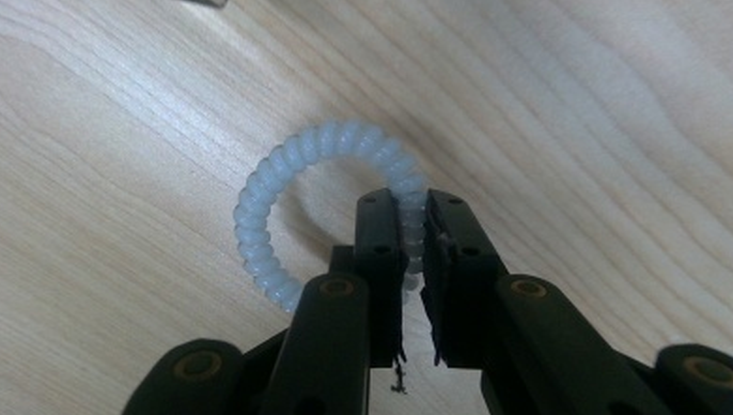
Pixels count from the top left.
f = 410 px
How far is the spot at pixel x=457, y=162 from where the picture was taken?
128 millimetres
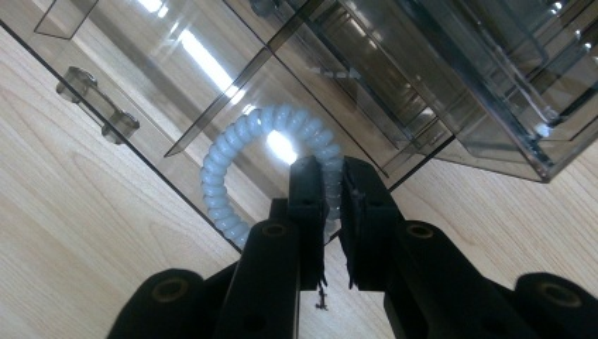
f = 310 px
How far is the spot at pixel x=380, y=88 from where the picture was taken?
172 millimetres
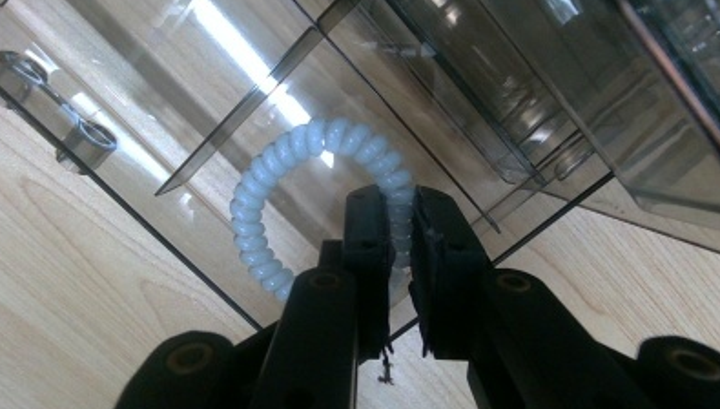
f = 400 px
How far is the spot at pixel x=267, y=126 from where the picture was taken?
150 millimetres
